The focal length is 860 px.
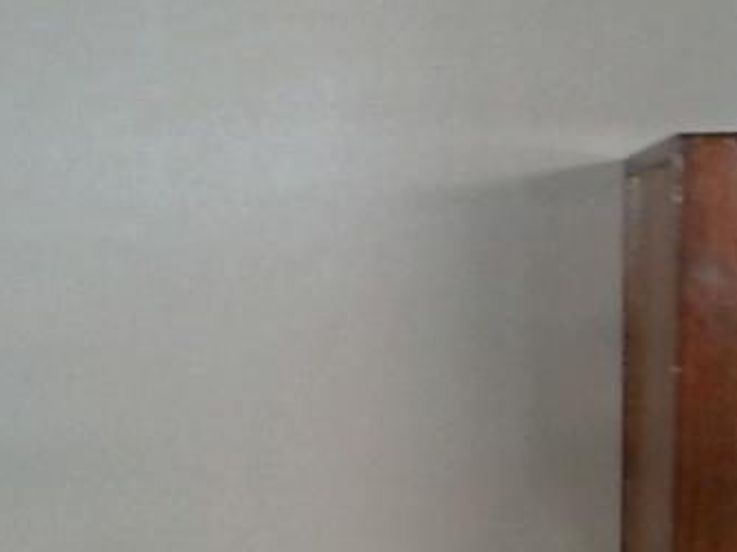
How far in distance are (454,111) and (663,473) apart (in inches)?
12.04

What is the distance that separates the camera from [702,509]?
0.399 metres

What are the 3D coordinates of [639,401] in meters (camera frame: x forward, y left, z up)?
(0.518, -0.171, -0.079)

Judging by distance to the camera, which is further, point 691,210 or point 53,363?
point 53,363

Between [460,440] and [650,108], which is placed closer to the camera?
[650,108]

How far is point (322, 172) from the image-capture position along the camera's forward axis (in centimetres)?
63.9

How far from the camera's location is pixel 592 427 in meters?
0.615

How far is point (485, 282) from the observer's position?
0.623 metres

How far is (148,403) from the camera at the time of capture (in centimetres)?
67.7

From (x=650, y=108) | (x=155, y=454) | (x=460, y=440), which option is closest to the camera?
(x=650, y=108)

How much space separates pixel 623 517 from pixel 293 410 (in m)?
0.261

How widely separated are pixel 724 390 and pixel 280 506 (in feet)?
1.255

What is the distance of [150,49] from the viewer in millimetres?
655

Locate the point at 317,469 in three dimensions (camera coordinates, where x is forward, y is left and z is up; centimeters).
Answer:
(65.6, 3.8, -14.9)

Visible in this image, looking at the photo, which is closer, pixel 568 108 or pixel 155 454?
pixel 568 108

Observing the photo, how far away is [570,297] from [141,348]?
325mm

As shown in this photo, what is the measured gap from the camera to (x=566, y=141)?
605mm

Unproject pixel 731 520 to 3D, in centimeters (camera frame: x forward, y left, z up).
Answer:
(39.7, -18.1, -12.2)

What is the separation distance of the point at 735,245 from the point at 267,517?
42.7 cm

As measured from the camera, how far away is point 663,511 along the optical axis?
42.7cm

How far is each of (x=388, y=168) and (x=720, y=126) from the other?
238mm

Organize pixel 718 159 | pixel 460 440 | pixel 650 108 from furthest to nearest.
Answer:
pixel 460 440, pixel 650 108, pixel 718 159

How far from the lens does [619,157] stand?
1.963ft
